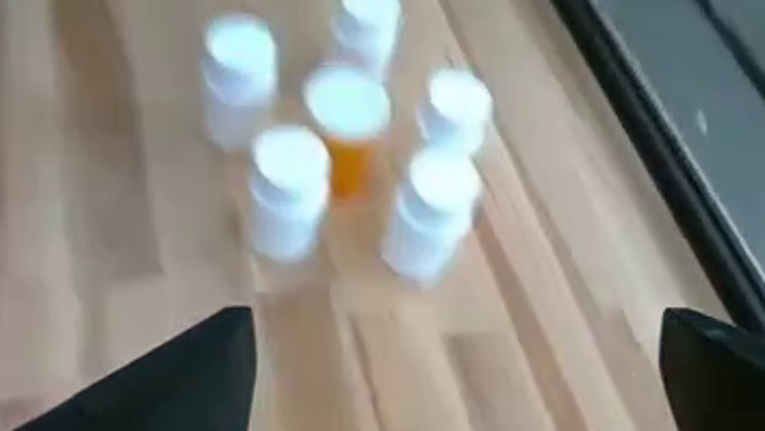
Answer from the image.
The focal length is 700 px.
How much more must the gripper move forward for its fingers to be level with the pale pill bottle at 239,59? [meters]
0.267 m
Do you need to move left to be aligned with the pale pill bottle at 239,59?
yes
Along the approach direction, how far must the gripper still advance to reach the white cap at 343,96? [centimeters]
26.9 cm
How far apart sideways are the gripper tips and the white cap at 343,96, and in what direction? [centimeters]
4.2 cm left
